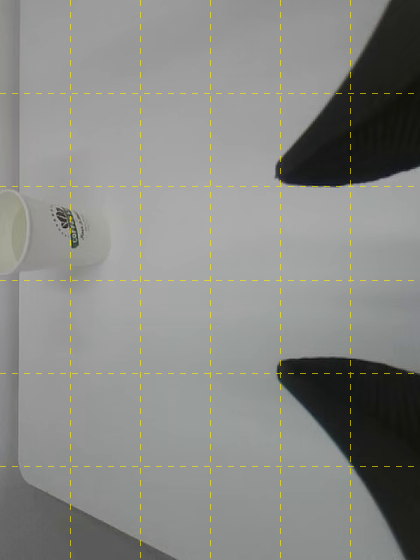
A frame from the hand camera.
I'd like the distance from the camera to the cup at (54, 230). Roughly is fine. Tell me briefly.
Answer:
Somewhere near 44 cm.
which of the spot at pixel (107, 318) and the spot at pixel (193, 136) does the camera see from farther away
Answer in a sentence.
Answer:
The more distant is the spot at pixel (107, 318).
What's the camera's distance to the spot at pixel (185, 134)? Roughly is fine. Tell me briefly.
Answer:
44 cm, roughly.
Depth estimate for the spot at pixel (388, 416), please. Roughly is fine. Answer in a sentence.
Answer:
The depth is 8 cm.
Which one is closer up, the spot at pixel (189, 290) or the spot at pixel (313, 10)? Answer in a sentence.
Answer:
The spot at pixel (313, 10) is closer.
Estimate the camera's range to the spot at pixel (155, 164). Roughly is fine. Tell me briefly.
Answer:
Looks like 46 cm.
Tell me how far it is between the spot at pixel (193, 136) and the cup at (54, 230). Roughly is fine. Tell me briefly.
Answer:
About 17 cm, straight-line.
